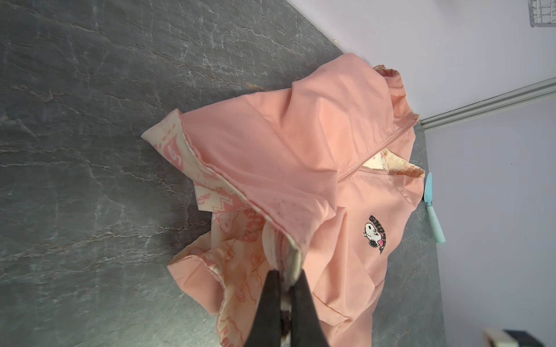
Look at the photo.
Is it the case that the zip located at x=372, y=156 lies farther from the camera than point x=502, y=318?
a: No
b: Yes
a

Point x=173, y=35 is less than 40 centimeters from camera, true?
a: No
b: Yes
b

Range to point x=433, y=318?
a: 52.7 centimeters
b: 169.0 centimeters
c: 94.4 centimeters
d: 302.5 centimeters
a

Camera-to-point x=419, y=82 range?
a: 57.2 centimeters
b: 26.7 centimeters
a

